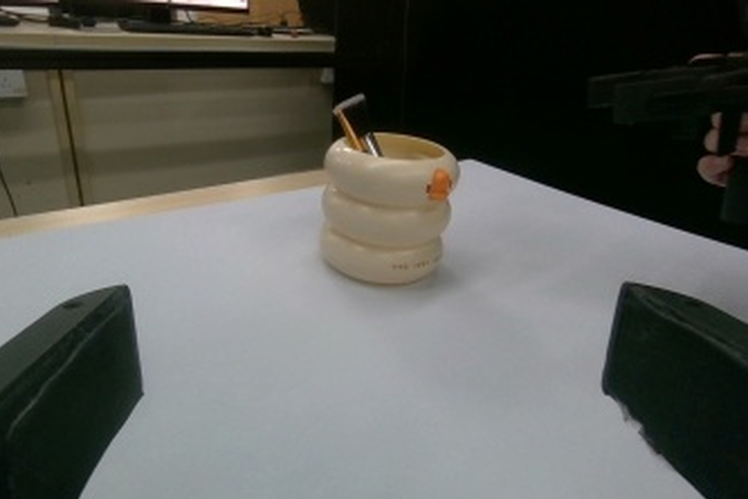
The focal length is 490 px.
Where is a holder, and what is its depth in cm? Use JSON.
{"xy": [387, 207], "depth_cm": 34.6}
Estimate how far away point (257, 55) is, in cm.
122.3
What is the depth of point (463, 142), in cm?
139.4
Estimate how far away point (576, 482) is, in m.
0.229
